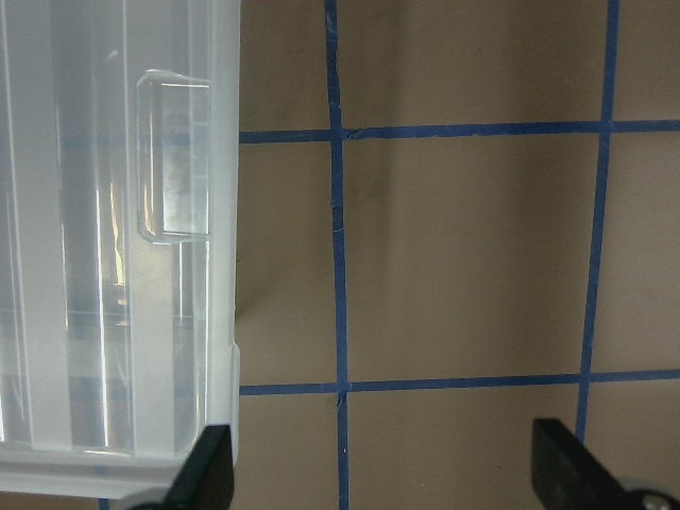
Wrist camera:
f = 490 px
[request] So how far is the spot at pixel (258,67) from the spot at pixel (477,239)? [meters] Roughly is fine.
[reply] Around 0.25 meters.
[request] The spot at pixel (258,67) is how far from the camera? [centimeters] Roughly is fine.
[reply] Around 41 centimeters.
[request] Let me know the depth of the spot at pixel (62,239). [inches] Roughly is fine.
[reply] Around 13 inches.
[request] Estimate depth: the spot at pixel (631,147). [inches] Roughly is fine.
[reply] Around 17 inches.
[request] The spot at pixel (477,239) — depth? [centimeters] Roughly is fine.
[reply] Around 45 centimeters.
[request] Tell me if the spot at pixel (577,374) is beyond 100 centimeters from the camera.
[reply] No.
